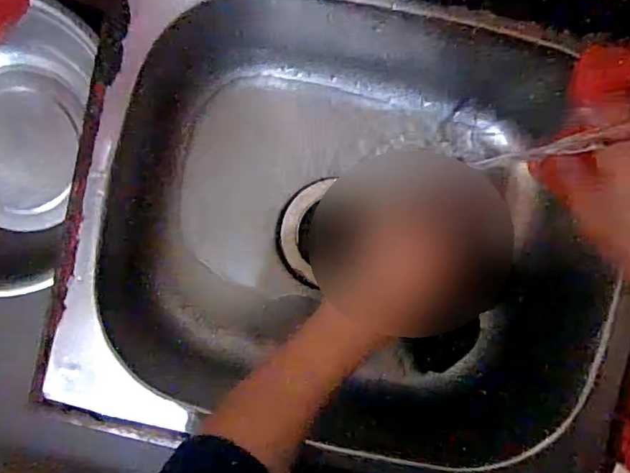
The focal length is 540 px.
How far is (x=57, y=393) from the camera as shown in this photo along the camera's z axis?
14.75 inches

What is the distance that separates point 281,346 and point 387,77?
0.289 meters

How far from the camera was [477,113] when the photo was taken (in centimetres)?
54.4

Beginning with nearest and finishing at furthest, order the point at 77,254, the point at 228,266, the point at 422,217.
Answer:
the point at 77,254 → the point at 422,217 → the point at 228,266

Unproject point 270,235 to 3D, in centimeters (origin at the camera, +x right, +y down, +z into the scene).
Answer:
(-4.5, -0.1, 53.2)

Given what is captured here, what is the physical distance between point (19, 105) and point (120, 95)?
477mm

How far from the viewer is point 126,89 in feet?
1.316

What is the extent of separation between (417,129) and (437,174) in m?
0.087

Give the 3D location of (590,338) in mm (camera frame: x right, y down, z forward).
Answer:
(201, 77, 431)

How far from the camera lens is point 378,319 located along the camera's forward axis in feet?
1.422

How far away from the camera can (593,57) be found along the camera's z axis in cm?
41.3

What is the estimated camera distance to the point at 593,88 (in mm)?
418

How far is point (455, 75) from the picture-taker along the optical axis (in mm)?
539

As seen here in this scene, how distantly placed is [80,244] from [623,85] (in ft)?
1.321

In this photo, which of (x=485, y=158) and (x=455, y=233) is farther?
(x=485, y=158)

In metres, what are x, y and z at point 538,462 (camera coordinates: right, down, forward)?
(0.162, 0.167, 0.417)

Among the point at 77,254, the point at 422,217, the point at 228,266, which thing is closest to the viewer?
the point at 77,254

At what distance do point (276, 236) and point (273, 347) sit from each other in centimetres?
16.5

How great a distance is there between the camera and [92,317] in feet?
1.309

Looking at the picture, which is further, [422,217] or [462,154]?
[462,154]

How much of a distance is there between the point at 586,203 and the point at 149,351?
36.2 cm

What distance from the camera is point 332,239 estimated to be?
44.8 centimetres

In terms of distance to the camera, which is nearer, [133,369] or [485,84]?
[133,369]
